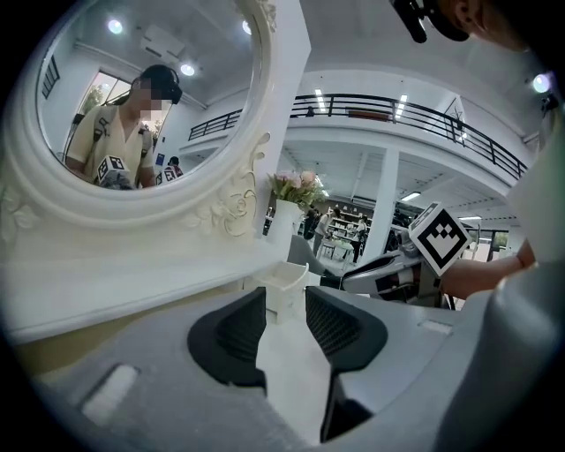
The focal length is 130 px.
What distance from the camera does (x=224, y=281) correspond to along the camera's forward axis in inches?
7.27

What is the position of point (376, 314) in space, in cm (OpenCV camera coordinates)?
(5.1, 5.1, 5.7)

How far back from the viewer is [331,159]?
2.99 m

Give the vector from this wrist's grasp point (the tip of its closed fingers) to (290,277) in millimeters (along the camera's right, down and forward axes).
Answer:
(7, 103, 256)

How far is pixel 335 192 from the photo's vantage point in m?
4.54

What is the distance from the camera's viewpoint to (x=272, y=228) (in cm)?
45.4

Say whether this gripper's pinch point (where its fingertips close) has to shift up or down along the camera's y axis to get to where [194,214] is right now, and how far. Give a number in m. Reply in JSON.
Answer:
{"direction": "up", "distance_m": 0.071}

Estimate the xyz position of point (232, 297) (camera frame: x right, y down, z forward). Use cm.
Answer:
(-3.7, 5.2, 8.4)

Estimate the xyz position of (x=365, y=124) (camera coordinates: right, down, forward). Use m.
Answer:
(1.324, -1.626, 1.709)

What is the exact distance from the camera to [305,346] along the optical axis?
175mm

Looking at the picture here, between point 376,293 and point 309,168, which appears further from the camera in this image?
point 309,168

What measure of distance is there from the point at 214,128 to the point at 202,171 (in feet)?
15.49

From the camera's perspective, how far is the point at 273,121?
1.250 feet

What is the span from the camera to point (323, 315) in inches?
3.31

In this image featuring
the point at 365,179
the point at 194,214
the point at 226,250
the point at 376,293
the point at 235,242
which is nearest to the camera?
the point at 376,293

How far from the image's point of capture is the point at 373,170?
9.111 ft

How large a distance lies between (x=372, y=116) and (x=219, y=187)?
3076mm

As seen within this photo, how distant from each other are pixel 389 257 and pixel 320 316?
17.9 cm

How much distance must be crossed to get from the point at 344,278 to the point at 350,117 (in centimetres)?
270.8

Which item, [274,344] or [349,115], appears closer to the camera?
[274,344]

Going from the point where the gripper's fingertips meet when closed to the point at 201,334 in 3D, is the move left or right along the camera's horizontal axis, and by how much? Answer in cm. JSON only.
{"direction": "left", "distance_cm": 4.5}

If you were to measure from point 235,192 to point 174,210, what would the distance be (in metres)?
0.15

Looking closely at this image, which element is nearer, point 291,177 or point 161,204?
point 161,204

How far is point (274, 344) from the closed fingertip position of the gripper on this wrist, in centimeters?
15.5

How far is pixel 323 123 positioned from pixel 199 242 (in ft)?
8.81

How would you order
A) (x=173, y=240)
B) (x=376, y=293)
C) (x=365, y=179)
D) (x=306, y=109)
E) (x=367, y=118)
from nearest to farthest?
(x=376, y=293)
(x=173, y=240)
(x=367, y=118)
(x=306, y=109)
(x=365, y=179)

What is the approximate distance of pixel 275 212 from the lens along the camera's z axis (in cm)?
46.1
